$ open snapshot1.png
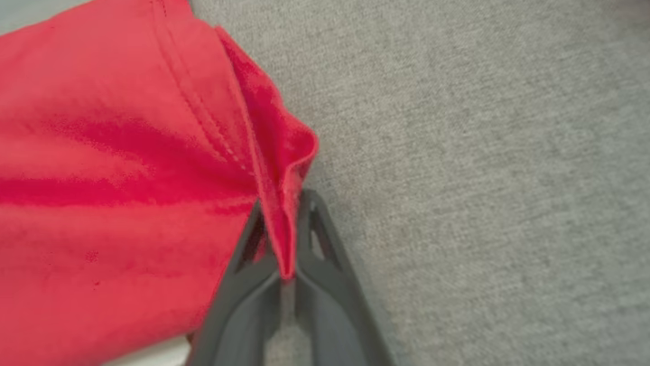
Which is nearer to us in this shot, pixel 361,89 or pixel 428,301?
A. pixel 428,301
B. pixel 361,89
A
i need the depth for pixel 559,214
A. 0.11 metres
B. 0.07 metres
A
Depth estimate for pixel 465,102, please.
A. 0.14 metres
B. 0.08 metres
A
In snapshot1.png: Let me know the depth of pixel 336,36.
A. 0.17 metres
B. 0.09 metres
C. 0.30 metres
A
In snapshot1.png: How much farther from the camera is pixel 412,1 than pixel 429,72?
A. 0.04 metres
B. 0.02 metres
B
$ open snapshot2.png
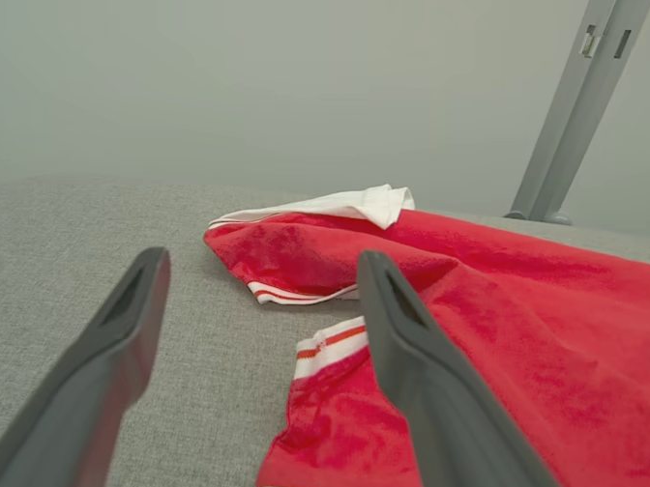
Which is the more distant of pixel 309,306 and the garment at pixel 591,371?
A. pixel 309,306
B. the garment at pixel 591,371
A
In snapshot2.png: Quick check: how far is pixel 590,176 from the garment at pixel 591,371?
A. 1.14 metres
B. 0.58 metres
B
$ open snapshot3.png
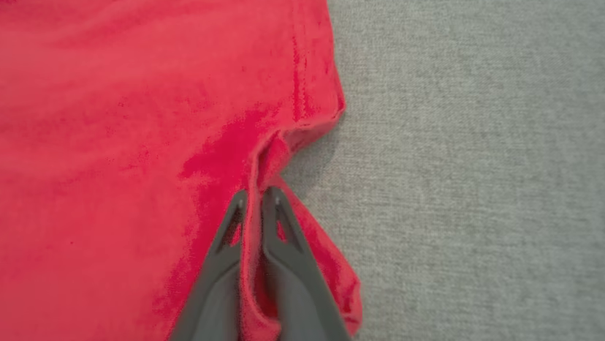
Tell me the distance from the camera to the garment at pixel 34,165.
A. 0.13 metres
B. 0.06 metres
A
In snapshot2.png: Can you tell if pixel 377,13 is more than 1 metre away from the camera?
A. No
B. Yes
A
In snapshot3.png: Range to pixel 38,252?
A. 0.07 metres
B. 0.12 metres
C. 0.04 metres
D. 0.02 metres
B
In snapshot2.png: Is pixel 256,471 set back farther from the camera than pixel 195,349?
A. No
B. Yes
A
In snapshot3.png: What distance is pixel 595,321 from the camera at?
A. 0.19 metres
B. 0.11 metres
B
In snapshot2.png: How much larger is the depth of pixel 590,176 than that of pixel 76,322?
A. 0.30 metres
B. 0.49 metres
B
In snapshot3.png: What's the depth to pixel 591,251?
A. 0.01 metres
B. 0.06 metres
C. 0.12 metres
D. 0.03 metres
C
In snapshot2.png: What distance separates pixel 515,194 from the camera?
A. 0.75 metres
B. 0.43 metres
A
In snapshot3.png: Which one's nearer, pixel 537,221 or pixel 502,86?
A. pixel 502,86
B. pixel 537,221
B
